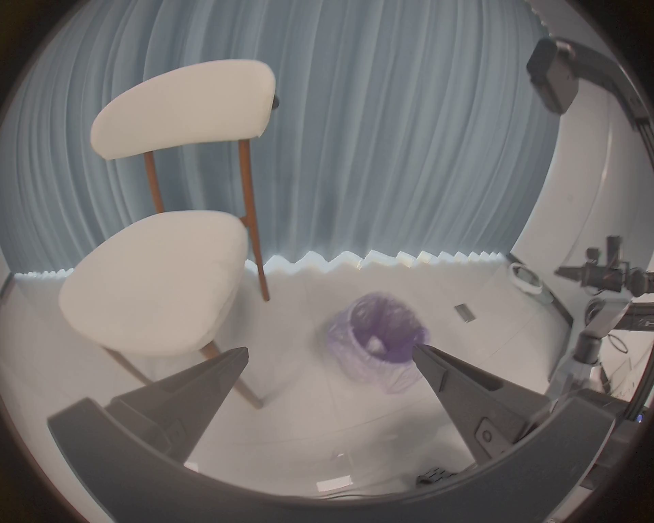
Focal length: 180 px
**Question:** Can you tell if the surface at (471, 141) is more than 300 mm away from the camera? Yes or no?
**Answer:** Yes.

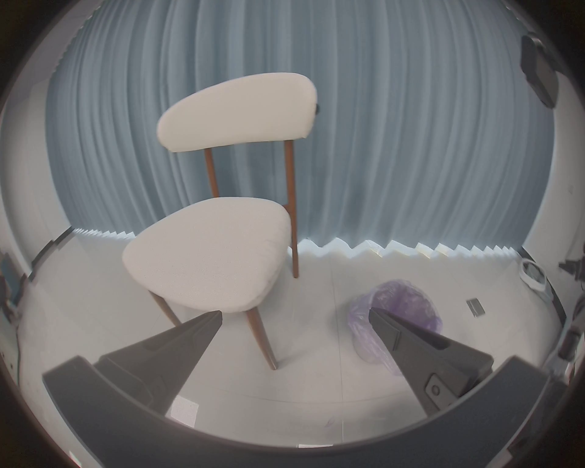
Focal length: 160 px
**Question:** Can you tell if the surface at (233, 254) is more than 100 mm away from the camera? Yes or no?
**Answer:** Yes.

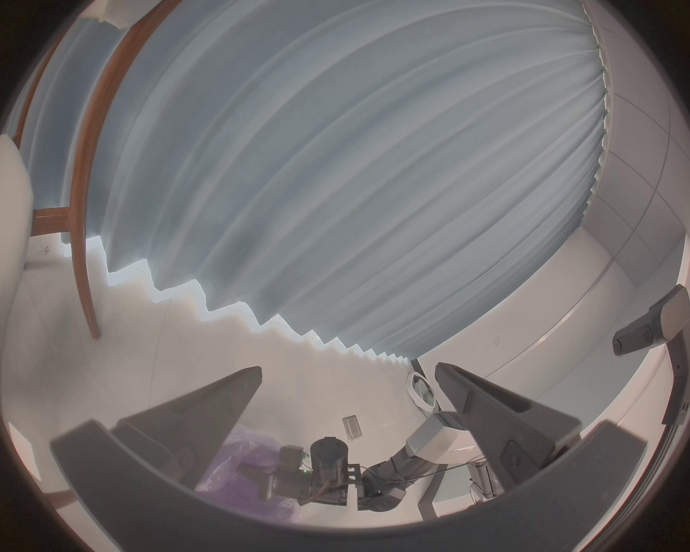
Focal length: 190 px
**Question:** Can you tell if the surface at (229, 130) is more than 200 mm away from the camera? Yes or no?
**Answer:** Yes.

